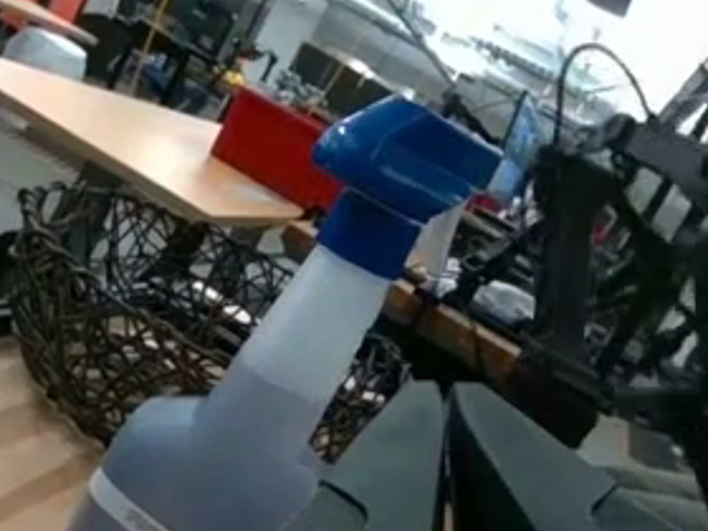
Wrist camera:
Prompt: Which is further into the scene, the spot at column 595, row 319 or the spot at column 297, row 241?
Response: The spot at column 297, row 241.

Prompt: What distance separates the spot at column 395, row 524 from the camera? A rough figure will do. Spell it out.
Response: Sixty-six millimetres.

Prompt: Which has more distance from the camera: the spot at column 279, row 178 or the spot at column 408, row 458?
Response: The spot at column 279, row 178.

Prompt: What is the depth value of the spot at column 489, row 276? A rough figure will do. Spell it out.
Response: Two thousand fifty-eight millimetres.

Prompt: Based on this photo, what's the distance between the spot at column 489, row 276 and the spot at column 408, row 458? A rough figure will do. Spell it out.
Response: Two thousand seven millimetres.

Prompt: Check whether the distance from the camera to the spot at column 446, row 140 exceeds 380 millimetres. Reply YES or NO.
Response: NO.

